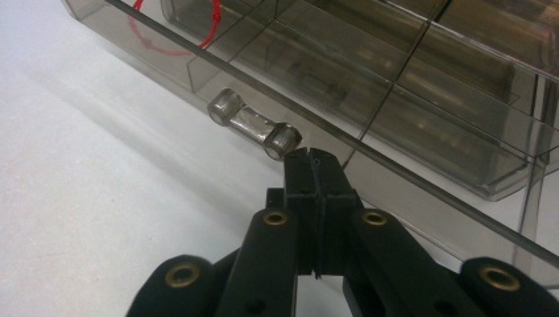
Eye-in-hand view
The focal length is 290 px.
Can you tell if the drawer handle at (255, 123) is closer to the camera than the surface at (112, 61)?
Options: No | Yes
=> Yes
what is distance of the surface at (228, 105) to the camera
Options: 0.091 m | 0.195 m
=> 0.091 m
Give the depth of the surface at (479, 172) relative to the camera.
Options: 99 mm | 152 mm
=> 152 mm
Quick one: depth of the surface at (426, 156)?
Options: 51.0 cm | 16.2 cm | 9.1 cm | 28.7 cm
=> 16.2 cm
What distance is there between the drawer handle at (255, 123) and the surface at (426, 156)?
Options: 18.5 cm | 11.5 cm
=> 11.5 cm
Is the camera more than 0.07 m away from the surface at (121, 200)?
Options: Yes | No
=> Yes
